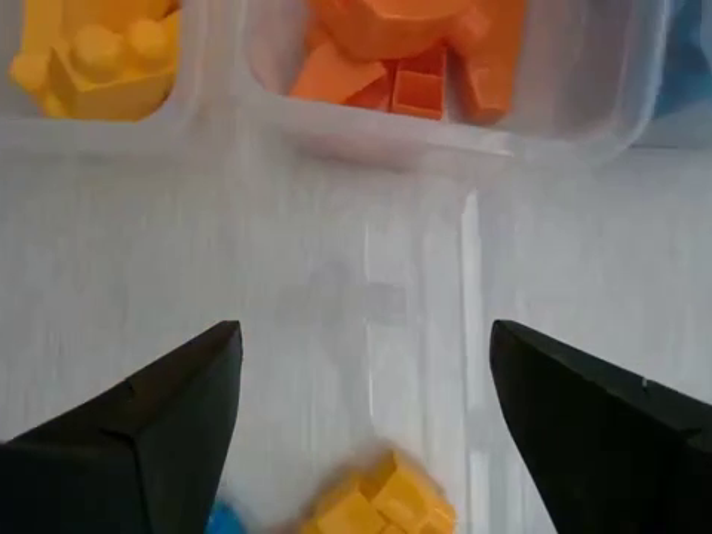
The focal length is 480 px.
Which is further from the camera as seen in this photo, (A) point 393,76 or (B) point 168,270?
(B) point 168,270

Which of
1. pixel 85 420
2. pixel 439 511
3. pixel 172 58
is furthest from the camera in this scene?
pixel 439 511

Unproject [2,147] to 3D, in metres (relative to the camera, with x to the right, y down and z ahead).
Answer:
(-0.269, -0.091, 0.343)

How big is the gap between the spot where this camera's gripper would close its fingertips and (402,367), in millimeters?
254

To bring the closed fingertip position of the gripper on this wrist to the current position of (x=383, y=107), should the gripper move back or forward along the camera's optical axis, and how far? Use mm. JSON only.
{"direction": "forward", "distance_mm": 199}

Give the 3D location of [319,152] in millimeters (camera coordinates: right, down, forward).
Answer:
(-28, -86, 357)

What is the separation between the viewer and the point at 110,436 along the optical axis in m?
0.057

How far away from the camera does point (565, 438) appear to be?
0.265 ft

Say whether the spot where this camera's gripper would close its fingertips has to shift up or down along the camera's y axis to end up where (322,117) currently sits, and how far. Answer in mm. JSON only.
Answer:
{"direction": "up", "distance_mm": 88}

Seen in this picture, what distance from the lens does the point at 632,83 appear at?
22.4 cm

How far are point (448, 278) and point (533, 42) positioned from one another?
0.186m

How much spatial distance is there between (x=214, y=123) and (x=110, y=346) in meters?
0.184

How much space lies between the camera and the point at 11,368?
1.119 feet

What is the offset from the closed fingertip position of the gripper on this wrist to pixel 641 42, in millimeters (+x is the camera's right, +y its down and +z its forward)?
(126, -120, 115)

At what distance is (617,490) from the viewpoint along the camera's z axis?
70 mm

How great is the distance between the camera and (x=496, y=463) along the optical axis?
0.358 meters

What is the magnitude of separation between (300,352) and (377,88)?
7.48 inches

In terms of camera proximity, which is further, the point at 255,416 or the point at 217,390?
the point at 255,416

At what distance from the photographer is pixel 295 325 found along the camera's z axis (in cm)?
35.3

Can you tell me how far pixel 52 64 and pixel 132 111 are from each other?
0.053 metres

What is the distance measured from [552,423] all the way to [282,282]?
283mm

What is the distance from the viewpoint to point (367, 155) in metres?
0.358

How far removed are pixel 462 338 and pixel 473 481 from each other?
10.5 centimetres

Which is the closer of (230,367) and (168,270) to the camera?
(230,367)

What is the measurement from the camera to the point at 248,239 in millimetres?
353

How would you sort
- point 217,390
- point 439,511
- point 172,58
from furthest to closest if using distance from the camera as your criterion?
point 439,511 > point 172,58 > point 217,390

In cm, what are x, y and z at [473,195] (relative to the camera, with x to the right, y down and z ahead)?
(8.6, -5.3, 36.2)
